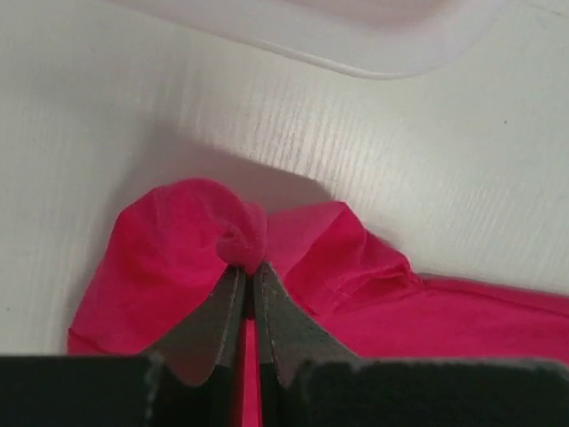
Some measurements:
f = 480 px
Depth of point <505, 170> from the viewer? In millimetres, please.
271 millimetres
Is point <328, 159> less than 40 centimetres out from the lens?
Yes
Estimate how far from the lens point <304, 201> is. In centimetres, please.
25.2 centimetres
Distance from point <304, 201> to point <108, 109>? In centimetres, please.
10.6 centimetres
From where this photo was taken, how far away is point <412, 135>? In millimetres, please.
254 millimetres
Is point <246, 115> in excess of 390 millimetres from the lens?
No
